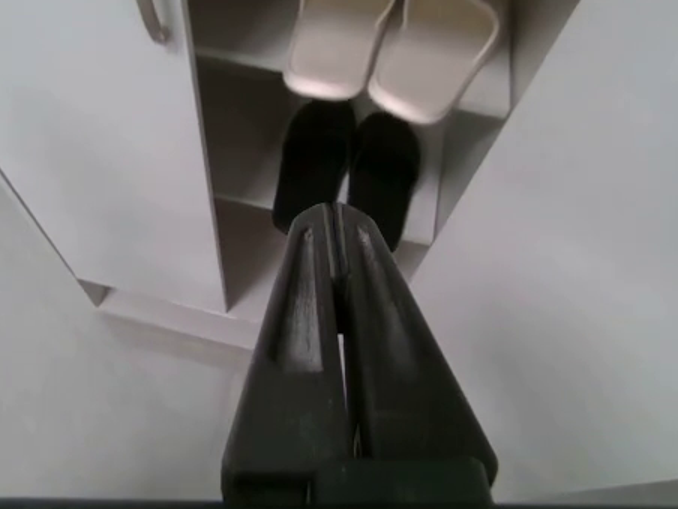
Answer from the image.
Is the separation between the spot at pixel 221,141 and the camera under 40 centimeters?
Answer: No.
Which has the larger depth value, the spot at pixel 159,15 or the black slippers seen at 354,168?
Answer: The black slippers seen at 354,168.
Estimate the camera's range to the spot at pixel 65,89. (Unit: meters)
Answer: 0.473 meters.
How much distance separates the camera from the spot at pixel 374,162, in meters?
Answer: 0.608 meters.
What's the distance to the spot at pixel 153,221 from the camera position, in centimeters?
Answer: 64.7 centimeters.
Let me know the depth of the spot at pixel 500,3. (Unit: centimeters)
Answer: 44.7 centimeters.
